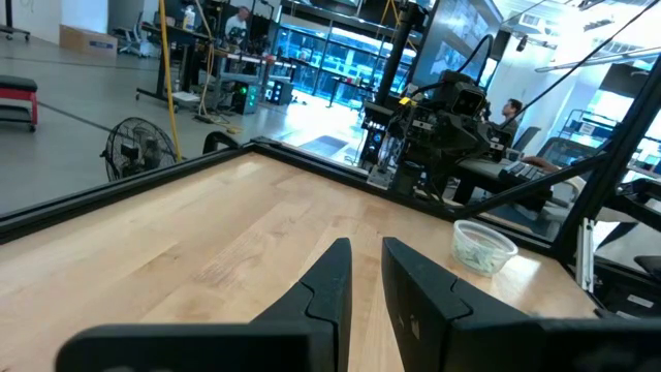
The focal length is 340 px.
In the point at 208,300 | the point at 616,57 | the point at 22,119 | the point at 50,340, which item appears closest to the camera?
the point at 50,340

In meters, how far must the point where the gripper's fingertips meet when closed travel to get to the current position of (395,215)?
0.59

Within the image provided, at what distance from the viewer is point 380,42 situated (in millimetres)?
4545

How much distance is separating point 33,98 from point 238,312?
10.248ft

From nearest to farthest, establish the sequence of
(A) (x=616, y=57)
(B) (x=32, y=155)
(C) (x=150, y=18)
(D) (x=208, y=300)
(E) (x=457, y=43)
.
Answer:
1. (D) (x=208, y=300)
2. (E) (x=457, y=43)
3. (B) (x=32, y=155)
4. (A) (x=616, y=57)
5. (C) (x=150, y=18)

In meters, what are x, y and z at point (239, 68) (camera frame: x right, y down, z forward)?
(-1.263, -1.623, 4.476)

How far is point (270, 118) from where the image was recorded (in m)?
4.52

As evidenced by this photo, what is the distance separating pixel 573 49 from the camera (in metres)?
4.29

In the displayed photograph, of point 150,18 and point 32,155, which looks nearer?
point 32,155

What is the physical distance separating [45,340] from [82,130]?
3.18m

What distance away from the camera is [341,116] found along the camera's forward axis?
4.88 metres

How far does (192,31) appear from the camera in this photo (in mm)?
3793

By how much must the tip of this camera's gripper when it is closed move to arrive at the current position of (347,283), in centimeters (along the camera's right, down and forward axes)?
(-0.7, 0.2, -3.4)

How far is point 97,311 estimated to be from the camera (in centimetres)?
28.2

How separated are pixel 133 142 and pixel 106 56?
4.87 m

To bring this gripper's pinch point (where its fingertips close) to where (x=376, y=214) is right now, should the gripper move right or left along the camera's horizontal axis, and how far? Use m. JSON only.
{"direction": "right", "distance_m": 0.075}

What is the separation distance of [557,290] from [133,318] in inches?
24.90

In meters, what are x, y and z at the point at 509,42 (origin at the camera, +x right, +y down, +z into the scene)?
(2.478, -2.060, 4.653)

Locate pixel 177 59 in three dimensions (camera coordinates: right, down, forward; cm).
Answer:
(-207.4, -173.1, 441.5)

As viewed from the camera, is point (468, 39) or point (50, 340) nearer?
point (50, 340)

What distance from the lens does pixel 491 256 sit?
545mm

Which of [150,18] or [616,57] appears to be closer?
[616,57]

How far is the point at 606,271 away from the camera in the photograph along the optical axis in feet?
2.29

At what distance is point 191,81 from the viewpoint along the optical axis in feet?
14.32

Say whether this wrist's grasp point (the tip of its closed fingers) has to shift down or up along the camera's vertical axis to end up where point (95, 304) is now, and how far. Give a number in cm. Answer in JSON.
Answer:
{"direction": "down", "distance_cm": 8.1}

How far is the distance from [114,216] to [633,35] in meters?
5.29

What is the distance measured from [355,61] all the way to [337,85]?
41.2 cm
